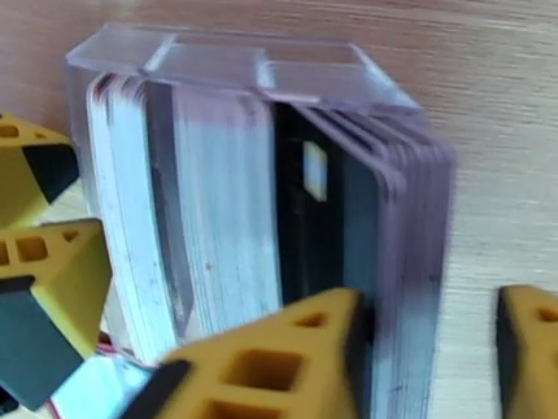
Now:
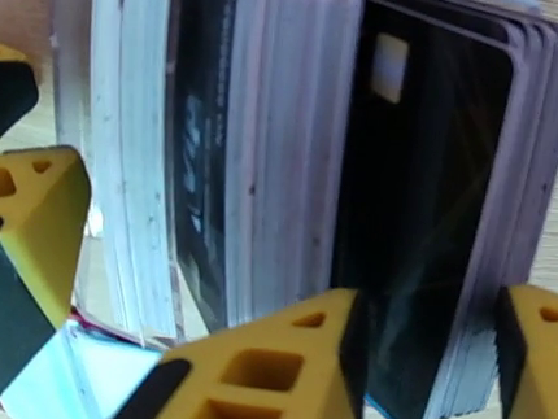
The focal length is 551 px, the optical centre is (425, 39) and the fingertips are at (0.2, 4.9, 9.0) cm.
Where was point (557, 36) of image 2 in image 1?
[428, 152]
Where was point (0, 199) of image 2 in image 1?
[35, 262]
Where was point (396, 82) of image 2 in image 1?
[320, 183]
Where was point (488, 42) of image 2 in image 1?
[365, 158]
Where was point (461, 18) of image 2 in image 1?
[351, 135]
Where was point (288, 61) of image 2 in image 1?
[221, 174]
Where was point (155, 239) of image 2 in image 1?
[157, 297]
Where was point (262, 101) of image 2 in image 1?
[206, 202]
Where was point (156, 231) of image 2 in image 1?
[157, 291]
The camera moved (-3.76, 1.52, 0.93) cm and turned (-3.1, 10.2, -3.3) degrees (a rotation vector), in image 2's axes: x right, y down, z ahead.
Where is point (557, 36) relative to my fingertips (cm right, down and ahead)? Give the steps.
Match in image 1: (428, 152)
Lens distortion: small
Corrected for the turn = (428, 152) rotated by (3.1, -10.2, 3.3) degrees = (324, 120)
Parallax in x = 324 − 557 = -233 px
Pixels from centre = 324 − 425 = -101 px
Depth = (focal length × move right − pixels from centre × move ahead) ÷ parallax = (551 × (-3.76) − (-101) × 0.93) ÷ (-233) = (-2071.76 − (-93.93)) ÷ (-233) = -1977.83 ÷ (-233) = 8.5 cm
Right of the camera = (x − centre x) × depth ÷ focal length = (557 − 425) × 8.5 ÷ 551 = 2.0 cm
Down from the camera = (y − centre y) × depth ÷ focal length = (36 − 39) × 8.5 ÷ 551 = 0.0 cm
Offset = (right, down, depth) − fingertips = (2.0, 0.0, 8.5) − (0.2, 4.9, 9.0) = (1.8, -4.9, -0.5) cm
Between the fingers? no
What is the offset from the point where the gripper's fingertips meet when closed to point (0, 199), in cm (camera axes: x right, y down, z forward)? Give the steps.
Match in image 1: (35, 262)
Lens distortion: too large to triangulate
Depth ≈ 7.9 cm
Right of the camera ≈ -8.5 cm
Down from the camera ≈ 3.2 cm
Offset = (right, down, depth) − fingertips = (-8.5, 3.2, 7.9) − (0.2, 4.9, 9.0) = (-8.7, -1.7, -1.1) cm
Between the fingers? no
